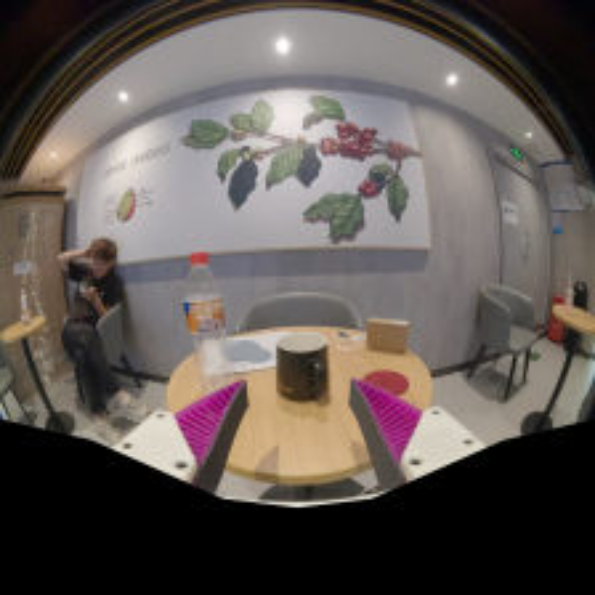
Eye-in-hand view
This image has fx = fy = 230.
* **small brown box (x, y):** (389,336)
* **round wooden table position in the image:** (298,431)
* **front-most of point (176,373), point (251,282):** point (176,373)
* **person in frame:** yes
